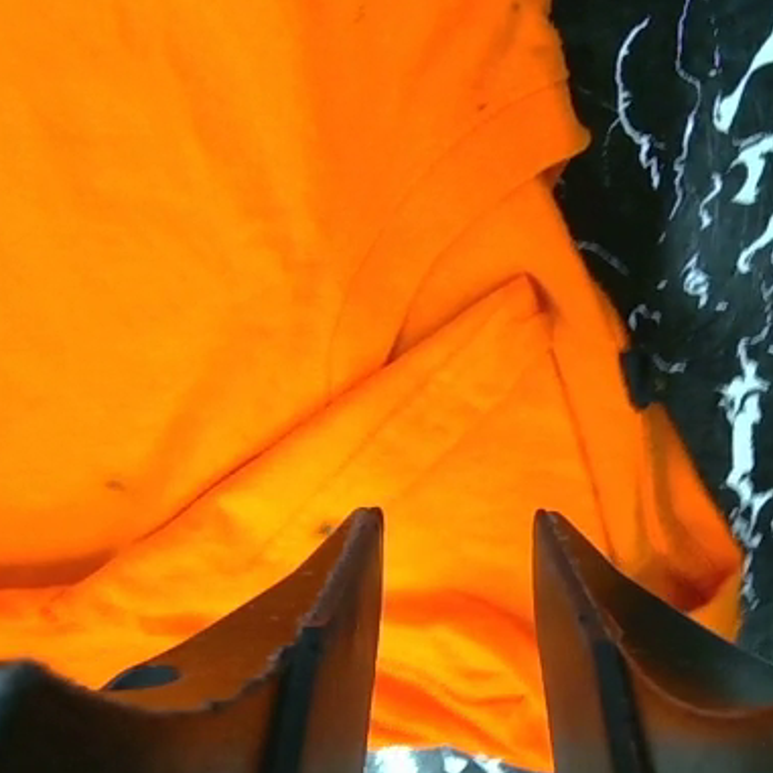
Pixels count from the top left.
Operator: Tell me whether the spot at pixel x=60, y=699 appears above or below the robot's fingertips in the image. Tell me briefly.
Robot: The spot at pixel x=60, y=699 appears below the robot's fingertips in the image.
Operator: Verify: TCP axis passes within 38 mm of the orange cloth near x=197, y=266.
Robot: no
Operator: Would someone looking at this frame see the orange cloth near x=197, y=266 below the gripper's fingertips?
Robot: No.
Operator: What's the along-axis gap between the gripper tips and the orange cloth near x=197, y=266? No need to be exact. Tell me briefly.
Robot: The approach depth from the fingertips to the orange cloth near x=197, y=266 is about 101 mm.
